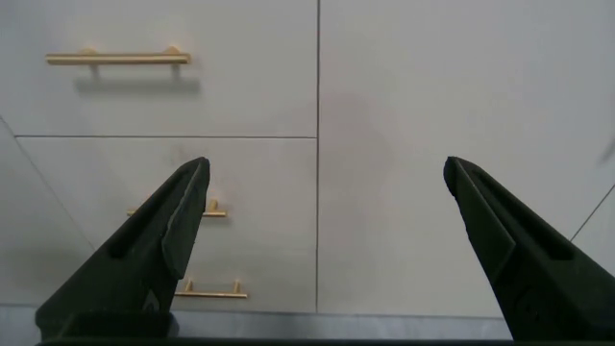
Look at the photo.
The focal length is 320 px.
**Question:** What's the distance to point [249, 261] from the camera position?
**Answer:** Somewhere near 58.4 centimetres.

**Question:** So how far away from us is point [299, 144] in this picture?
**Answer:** I'd say 40.5 centimetres.

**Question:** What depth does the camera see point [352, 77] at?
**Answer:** About 34.1 centimetres.

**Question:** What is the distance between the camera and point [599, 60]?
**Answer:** 32.6 centimetres.

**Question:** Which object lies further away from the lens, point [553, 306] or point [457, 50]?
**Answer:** Point [457, 50] is further away.

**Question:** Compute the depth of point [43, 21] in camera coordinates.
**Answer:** About 30.5 centimetres from the camera.

